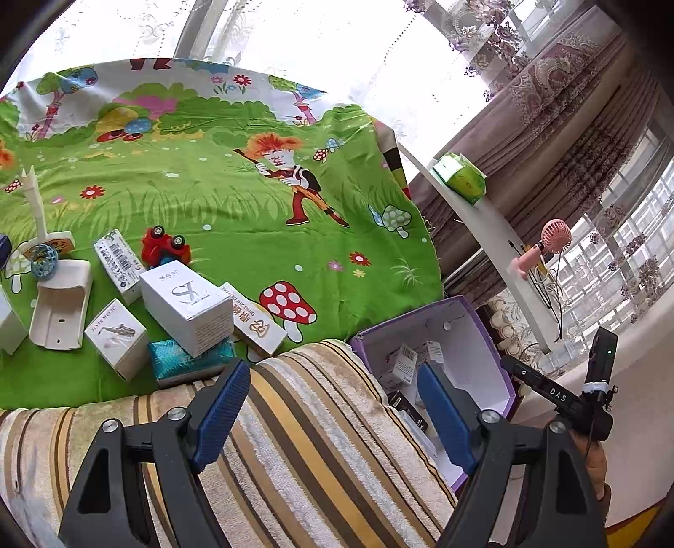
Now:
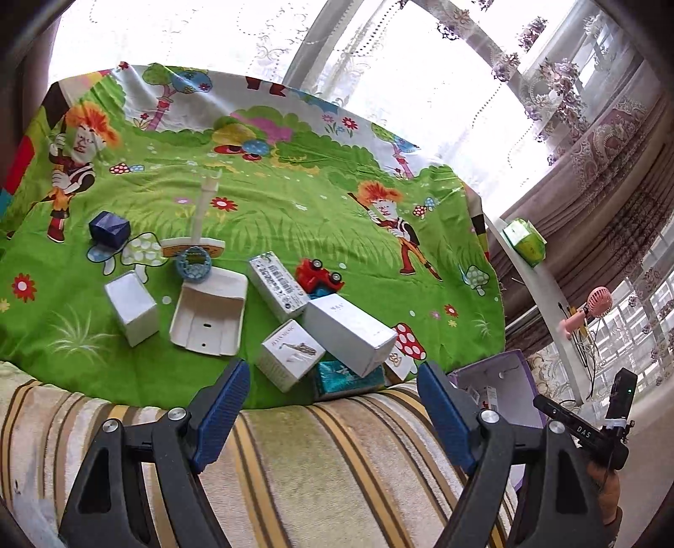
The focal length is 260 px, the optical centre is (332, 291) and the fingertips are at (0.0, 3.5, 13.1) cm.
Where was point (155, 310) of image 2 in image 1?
[14, 315]
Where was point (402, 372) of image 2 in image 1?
[271, 343]
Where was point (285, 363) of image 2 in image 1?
[103, 350]
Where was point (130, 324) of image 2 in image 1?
out of view
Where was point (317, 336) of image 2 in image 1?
[153, 313]
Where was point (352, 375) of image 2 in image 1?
[187, 356]
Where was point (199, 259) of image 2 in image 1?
[42, 256]
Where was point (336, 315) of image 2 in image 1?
[161, 285]
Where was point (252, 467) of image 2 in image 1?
[60, 465]
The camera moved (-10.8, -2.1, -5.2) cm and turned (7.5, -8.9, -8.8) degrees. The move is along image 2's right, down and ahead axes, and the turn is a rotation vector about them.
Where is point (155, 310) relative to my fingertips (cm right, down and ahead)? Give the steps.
Match in image 1: (14, 315)
Lens distortion: too large to triangulate
Estimated depth ≈ 17.2 cm
Right of the camera ≈ -14.1 cm
Down from the camera ≈ 1.5 cm
From the fingertips = (right, down, depth) - fingertips = (-14.1, 1.5, 17.2) - (0.0, 3.5, 13.1) = (-14.1, -2.0, 4.1) cm
Would closing now pinch that exact spot? no
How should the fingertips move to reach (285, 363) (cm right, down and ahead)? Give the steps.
Match in image 1: (103, 350)
Lens distortion: too large to triangulate
Estimated depth ≈ 19.6 cm
Right of the camera ≈ -3.7 cm
Down from the camera ≈ 5.6 cm
From the fingertips = (right, down, depth) - fingertips = (-3.7, 5.6, 19.6) - (0.0, 3.5, 13.1) = (-3.7, 2.1, 6.5) cm
Would closing now pinch that exact spot? no
